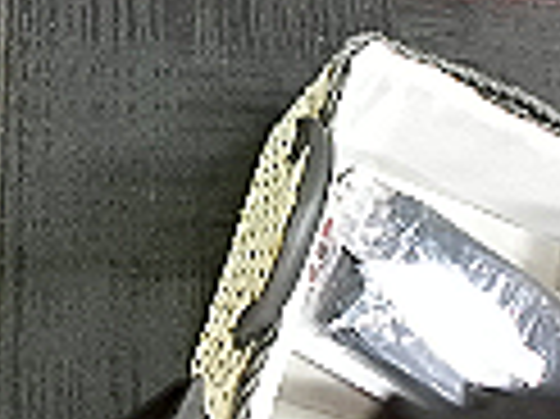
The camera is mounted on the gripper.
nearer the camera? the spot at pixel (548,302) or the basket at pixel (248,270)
basket at pixel (248,270)

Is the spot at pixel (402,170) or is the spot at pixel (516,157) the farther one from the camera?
spot at pixel (402,170)

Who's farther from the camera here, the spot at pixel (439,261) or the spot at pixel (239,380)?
spot at pixel (439,261)

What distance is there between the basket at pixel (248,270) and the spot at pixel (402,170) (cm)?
20.4

